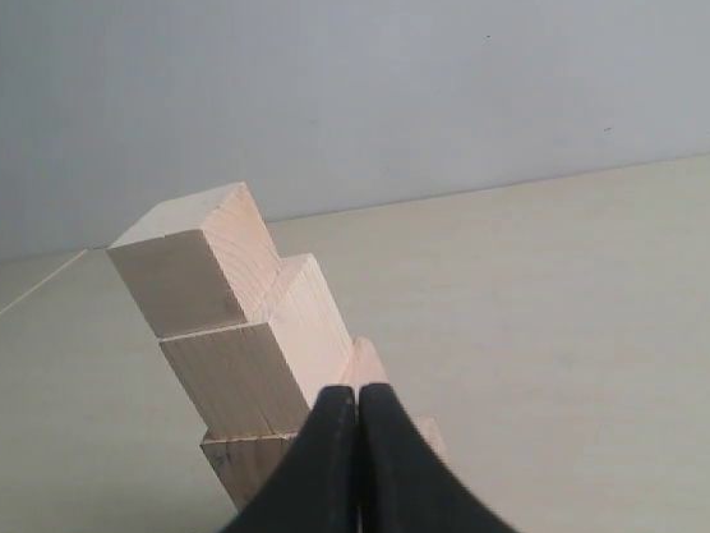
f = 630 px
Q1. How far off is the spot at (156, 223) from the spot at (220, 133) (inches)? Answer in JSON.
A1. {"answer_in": 23.4}

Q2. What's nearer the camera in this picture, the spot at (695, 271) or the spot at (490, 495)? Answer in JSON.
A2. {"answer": "spot at (490, 495)"}

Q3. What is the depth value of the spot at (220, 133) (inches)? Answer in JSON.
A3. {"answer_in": 30.8}

